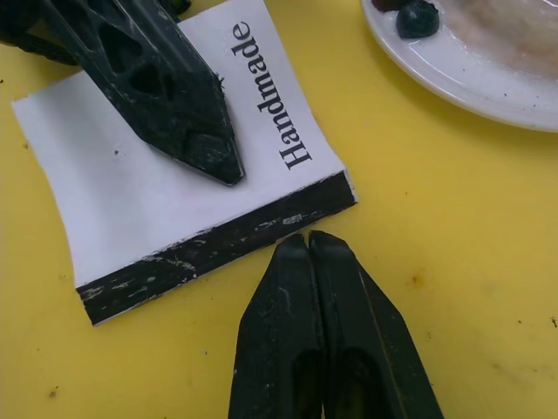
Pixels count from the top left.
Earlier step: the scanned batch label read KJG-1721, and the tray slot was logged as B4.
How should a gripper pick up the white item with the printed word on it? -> Grip opposite edges gently, without crushing it.
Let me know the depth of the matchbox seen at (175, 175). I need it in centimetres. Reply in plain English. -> 10.3 cm or so.
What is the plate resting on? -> The plate is resting on a yellow surface.
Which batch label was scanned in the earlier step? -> The scanned batch label was KJG-1721.
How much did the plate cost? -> Can't tell from the photo.
